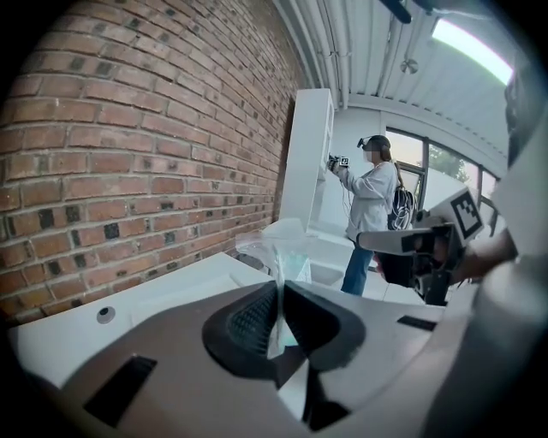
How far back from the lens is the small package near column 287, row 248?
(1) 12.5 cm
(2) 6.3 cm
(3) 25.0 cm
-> 1
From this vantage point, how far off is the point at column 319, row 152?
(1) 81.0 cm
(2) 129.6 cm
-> 1
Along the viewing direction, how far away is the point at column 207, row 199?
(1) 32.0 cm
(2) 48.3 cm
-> 2
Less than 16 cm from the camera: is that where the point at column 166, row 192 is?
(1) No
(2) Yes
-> 1
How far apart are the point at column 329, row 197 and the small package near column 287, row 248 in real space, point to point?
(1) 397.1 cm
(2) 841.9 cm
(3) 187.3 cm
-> 3
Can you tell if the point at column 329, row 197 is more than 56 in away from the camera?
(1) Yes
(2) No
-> 1
